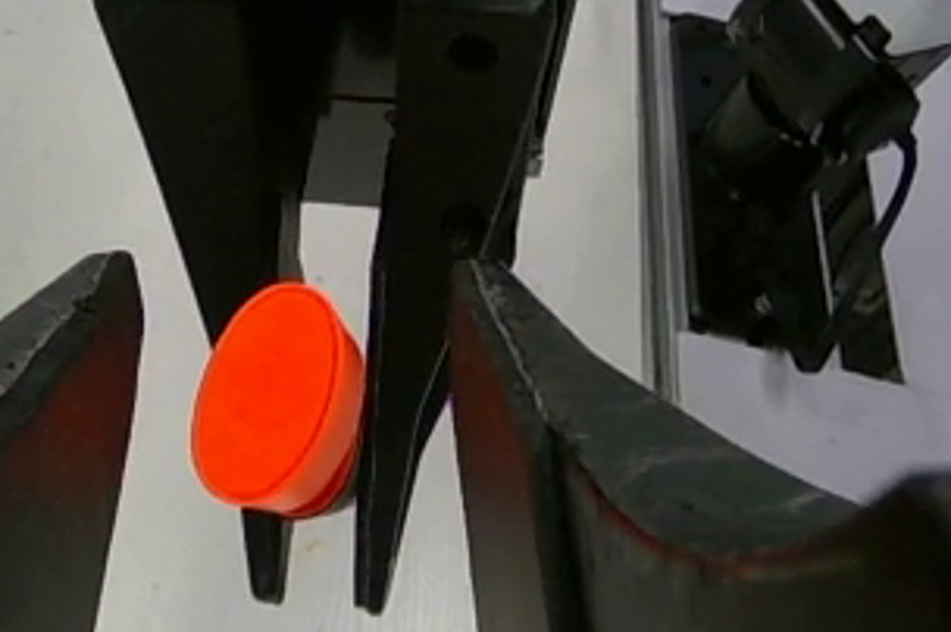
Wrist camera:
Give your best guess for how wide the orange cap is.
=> 1.9 cm.
